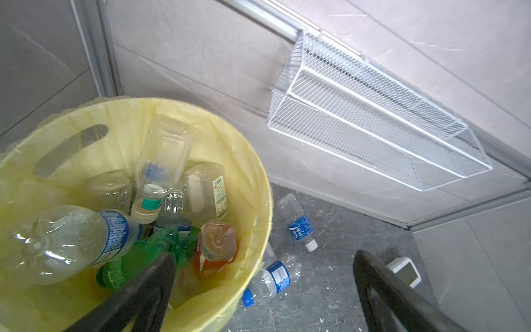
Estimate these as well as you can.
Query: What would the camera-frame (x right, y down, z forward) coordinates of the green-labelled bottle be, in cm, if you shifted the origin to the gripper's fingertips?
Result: (-13.8, 6.6, 18.3)
